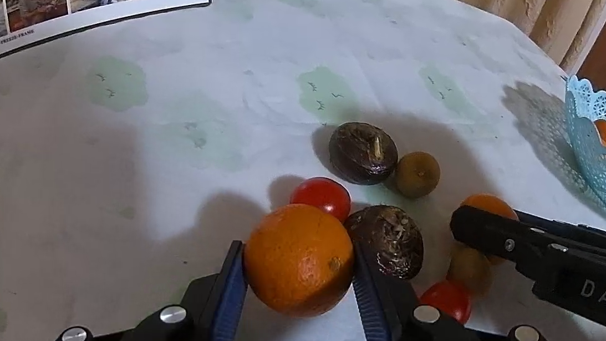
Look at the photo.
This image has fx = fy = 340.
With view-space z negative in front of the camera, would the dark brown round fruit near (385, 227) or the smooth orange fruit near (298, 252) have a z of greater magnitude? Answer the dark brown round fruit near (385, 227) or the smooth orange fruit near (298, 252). the dark brown round fruit
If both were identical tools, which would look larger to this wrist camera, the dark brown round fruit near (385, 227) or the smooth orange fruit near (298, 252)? the smooth orange fruit
